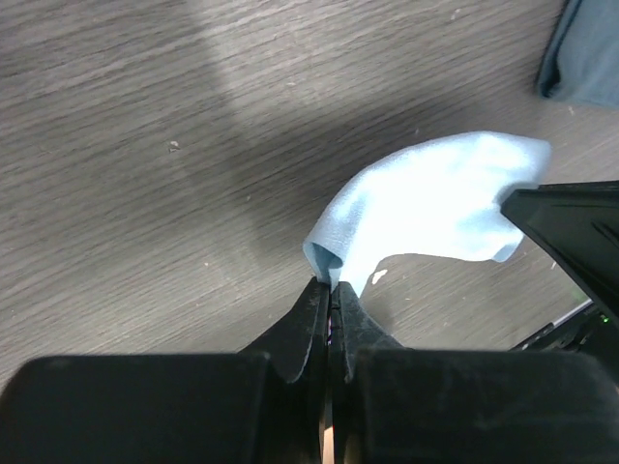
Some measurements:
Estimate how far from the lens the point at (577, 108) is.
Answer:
22.7 centimeters
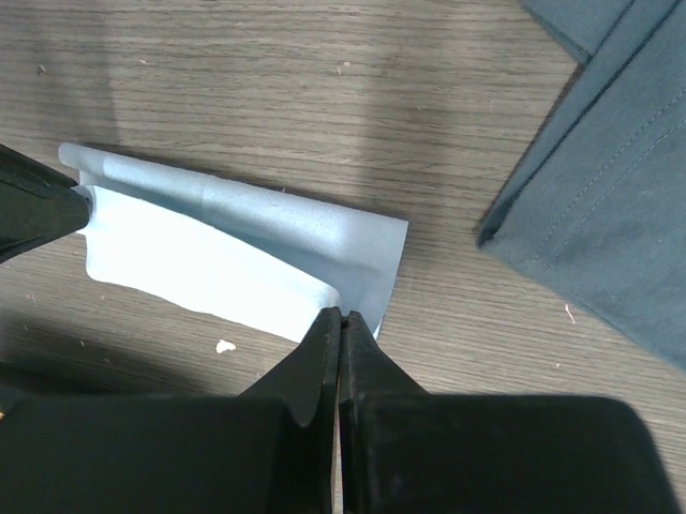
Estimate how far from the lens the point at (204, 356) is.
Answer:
21.5 centimeters
